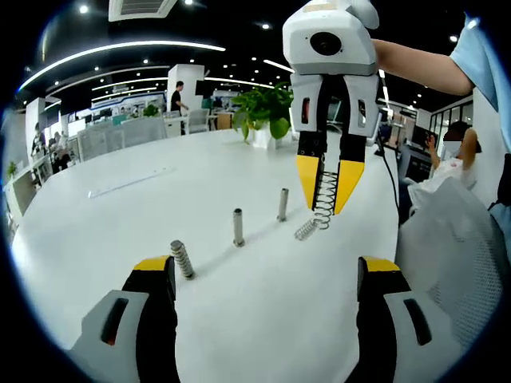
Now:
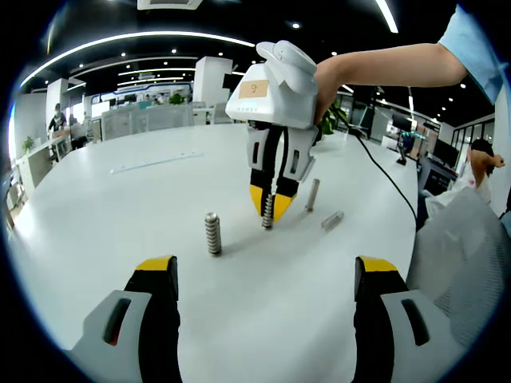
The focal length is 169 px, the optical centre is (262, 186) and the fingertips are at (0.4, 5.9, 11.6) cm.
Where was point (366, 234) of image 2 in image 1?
[347, 236]
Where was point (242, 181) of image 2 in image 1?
[215, 195]
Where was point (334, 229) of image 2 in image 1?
[310, 237]
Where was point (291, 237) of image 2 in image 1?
[265, 250]
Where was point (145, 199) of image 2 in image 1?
[124, 222]
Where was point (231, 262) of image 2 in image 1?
[206, 282]
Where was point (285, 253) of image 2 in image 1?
[261, 267]
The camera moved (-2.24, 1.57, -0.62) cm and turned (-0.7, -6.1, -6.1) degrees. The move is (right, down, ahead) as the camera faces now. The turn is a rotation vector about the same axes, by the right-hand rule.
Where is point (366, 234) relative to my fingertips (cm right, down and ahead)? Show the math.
Same point in image 1: (347, 236)
Lens distortion: large, but it has little effect on this depth
Corrected for the turn = (347, 236) rotated by (0.7, 6.1, 6.1) degrees = (364, 247)
Shift in y = 247 - 234 = 13 px
Pixels from centre = 247 - 186 = 61 px
Depth = (focal length × move down - pixels from centre × move ahead) / shift = (169 × 1.57 - 61 × (-0.62)) / 13 = (265.33 - (-37.82)) / 13 = 303.15 / 13 = 23.3 cm
Right of the camera ≈ 17.3 cm
Down from the camera ≈ 7.9 cm
From the fingertips = (right, down, depth) - fingertips = (17.3, 7.9, 23.3) - (0.4, 5.9, 11.6) = (16.9, 2.0, 11.7) cm
Between the fingers? no
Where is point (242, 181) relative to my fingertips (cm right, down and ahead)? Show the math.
Same point in image 1: (215, 195)
Lens distortion: too large to triangulate
Estimated depth ≈ 36.2 cm
Right of the camera = (x - centre x) × depth / focal length = (242 - 262) × 36.2 / 169 = -4.3 cm
Down from the camera = (y - centre y) × depth / focal length = (181 - 186) × 36.2 / 169 = -1.1 cm
From the fingertips = (right, down, depth) - fingertips = (-4.3, -1.1, 36.2) - (0.4, 5.9, 11.6) = (-4.7, -7.0, 24.6) cm
Between the fingers? no
